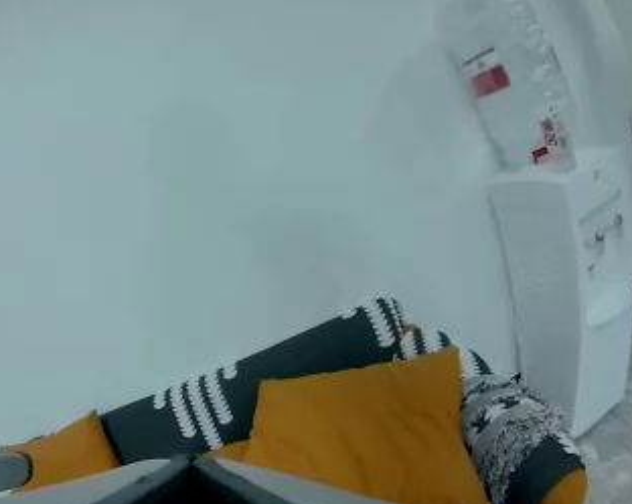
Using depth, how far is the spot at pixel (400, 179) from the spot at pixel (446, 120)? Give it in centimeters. 24.5 cm.
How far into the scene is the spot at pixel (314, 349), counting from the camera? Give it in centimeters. 90.2 cm.
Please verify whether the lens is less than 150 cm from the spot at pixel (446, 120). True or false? True.
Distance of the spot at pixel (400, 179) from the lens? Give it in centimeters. 95.5 cm.
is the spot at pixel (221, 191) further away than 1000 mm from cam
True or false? False.
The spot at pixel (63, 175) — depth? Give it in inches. 28.6 in.
